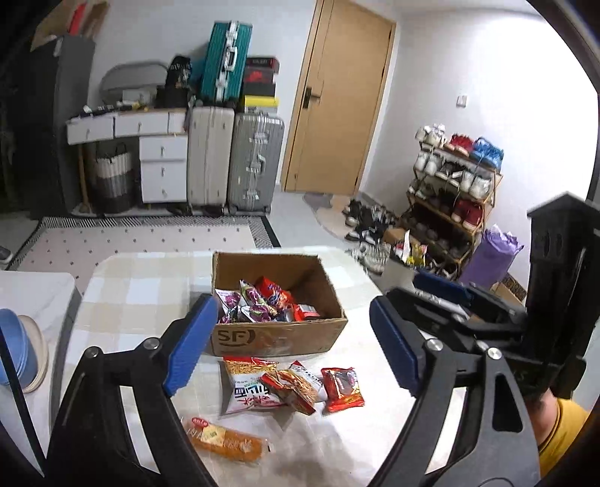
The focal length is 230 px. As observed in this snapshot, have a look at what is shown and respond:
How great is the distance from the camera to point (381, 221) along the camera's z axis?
233.5cm

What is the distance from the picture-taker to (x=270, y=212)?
7.309ft

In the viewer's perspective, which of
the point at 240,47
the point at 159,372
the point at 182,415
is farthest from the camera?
the point at 240,47

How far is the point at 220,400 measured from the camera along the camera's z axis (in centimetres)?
27.6

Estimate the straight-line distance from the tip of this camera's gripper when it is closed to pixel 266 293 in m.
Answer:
0.33

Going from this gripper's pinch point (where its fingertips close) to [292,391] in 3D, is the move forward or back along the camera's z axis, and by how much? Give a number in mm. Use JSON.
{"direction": "forward", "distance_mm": 152}

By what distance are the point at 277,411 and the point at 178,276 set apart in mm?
398

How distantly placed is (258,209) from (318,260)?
1.74m

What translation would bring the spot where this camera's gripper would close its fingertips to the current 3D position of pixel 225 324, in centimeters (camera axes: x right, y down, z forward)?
(-10.2, 9.6, 18.6)

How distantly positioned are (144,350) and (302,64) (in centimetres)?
261.4

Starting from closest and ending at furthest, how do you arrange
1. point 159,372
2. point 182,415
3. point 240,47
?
point 159,372 → point 182,415 → point 240,47

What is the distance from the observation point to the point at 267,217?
7.020 ft

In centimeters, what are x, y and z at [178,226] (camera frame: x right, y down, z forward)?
(-94.7, -8.4, 172.8)

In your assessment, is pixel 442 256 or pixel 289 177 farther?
pixel 289 177

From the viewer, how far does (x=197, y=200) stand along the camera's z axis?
6.232 ft

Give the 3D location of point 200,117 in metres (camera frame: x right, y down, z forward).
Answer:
(-0.721, -0.926, 1.501)

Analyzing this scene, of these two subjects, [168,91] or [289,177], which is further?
[289,177]

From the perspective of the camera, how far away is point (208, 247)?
5.208ft

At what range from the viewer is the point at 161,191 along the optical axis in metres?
1.72

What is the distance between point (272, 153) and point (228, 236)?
0.79 m

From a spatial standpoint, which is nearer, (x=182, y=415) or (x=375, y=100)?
(x=182, y=415)

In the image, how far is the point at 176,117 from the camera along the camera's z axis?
1440mm

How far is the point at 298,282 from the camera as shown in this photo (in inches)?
19.86

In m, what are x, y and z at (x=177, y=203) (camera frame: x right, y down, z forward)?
(-1.070, -0.309, 1.922)

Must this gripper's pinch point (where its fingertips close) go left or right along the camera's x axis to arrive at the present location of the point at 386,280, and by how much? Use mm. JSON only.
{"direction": "right", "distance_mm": 559}

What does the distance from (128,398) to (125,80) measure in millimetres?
2405

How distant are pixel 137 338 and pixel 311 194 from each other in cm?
276.4
